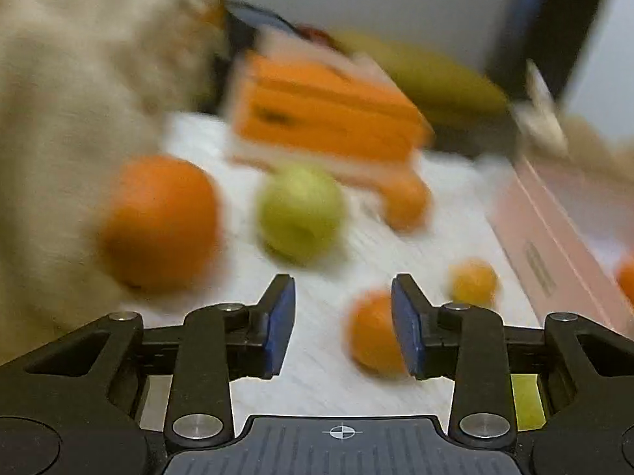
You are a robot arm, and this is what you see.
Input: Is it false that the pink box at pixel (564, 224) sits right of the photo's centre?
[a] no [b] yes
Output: a
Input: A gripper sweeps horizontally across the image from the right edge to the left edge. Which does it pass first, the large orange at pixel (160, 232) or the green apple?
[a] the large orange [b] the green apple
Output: b
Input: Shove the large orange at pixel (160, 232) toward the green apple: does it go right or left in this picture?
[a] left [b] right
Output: b
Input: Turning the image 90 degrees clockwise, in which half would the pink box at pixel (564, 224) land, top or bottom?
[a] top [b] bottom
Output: b
